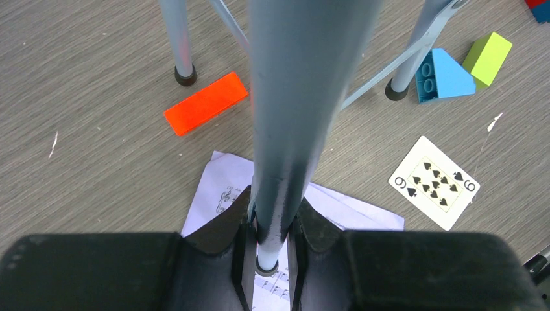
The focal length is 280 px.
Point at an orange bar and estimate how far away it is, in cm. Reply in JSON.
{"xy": [224, 93], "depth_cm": 26.4}
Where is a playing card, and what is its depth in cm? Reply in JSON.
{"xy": [430, 181], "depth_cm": 29.6}
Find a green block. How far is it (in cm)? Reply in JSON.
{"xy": [488, 53], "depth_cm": 27.7}
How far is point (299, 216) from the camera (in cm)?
9.7
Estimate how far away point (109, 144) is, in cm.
26.0
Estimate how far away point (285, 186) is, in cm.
7.1
